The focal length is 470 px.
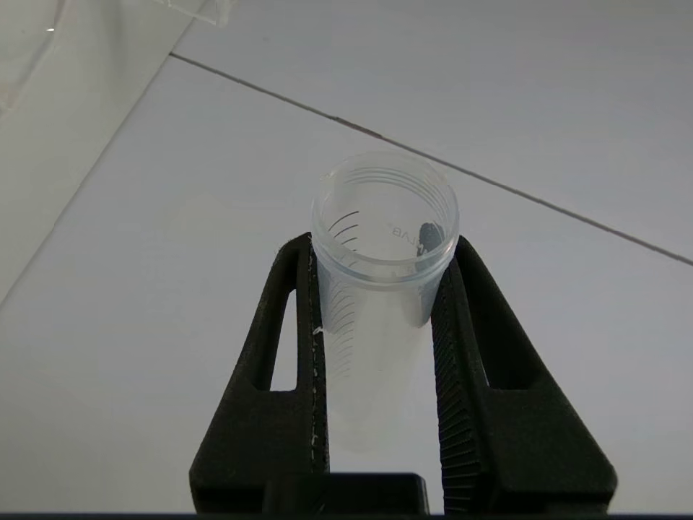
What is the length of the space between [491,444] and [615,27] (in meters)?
0.575

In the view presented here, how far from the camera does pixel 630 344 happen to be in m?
0.378

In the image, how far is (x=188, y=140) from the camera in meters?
0.382

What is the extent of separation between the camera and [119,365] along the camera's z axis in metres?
0.309

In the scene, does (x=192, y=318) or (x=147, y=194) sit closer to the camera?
(x=192, y=318)

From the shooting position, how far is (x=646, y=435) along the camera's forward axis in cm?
35.2

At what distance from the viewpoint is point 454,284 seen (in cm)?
14.0

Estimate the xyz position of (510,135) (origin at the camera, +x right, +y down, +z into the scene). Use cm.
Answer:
(15.3, -11.6, 44.4)

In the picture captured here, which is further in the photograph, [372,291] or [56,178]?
[56,178]

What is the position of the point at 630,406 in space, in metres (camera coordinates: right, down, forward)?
(0.215, 0.111, 0.358)

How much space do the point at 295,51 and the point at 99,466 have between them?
1.219 feet

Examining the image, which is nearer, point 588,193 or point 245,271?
point 245,271

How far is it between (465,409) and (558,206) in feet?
1.184

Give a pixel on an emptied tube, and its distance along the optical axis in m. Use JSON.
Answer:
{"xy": [382, 237], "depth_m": 0.178}

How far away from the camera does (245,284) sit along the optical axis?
0.347m

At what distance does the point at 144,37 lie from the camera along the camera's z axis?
14.35 inches

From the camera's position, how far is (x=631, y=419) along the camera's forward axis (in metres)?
0.355

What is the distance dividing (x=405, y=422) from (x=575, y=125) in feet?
1.084
